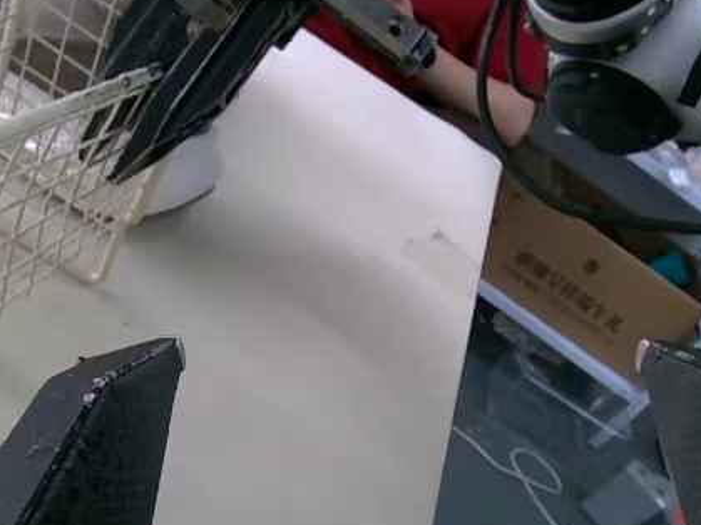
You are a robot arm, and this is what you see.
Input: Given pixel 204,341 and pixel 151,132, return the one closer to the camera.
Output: Pixel 151,132
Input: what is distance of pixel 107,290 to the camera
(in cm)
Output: 26.6cm
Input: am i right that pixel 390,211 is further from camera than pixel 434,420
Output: Yes
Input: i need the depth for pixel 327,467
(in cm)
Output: 25.4cm
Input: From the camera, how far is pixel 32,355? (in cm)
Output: 22.4cm
